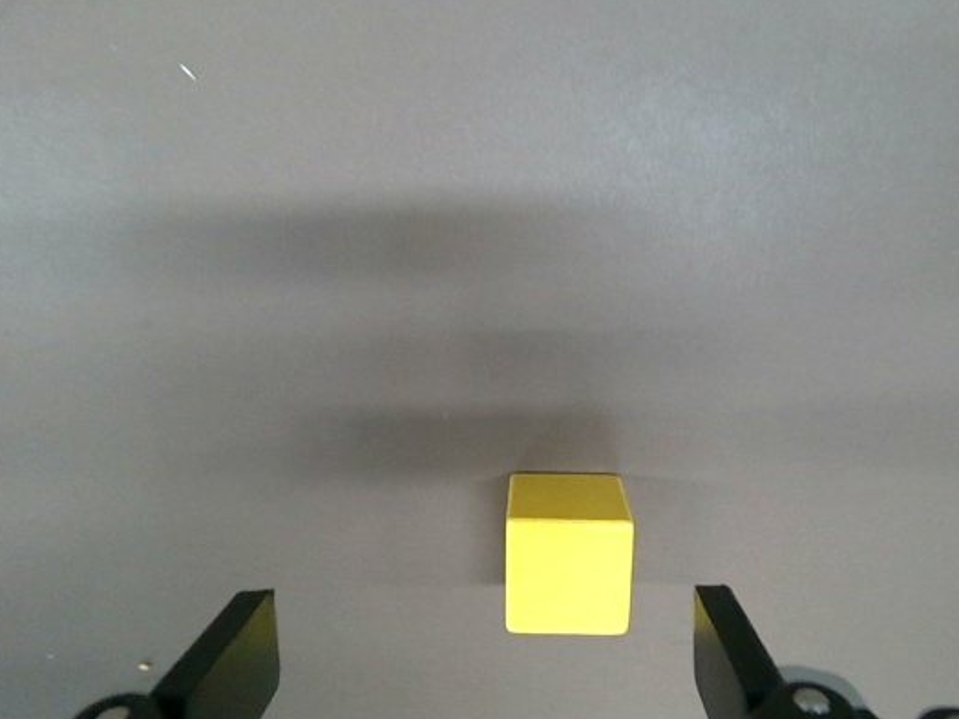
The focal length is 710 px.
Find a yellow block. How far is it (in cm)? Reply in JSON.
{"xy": [570, 522], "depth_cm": 27.1}
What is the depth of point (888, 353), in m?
0.302
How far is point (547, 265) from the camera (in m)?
0.298
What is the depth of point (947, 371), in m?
0.303
